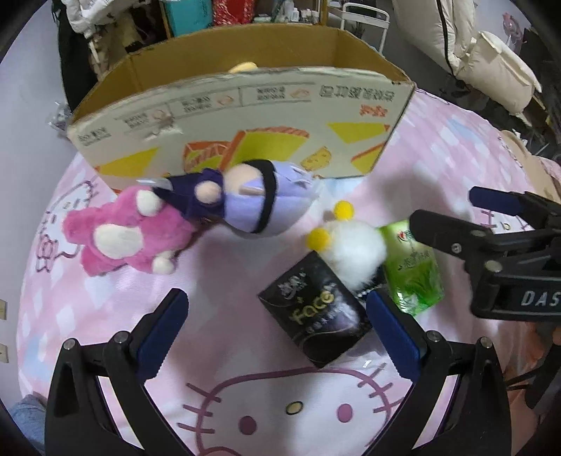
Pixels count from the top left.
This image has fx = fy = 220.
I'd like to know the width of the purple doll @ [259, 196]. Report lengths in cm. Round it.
4

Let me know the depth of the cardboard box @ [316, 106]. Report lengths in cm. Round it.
12

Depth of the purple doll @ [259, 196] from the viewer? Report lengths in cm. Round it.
12

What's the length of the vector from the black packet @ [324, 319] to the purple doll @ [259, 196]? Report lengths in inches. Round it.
3

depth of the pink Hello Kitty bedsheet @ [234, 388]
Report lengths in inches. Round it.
5

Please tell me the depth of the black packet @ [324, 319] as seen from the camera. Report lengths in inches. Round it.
5

